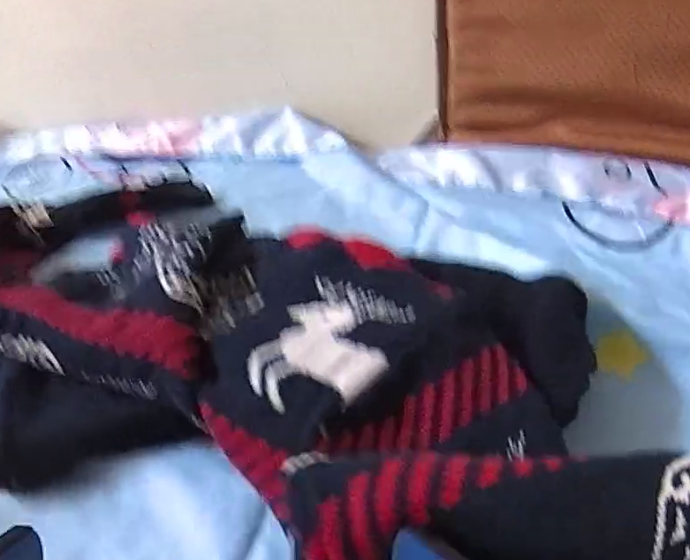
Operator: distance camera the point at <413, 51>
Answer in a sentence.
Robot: That's 58.2cm.
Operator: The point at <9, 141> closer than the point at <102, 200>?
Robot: No
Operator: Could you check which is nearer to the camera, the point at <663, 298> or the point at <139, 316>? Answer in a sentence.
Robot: The point at <139, 316> is the nearer one.
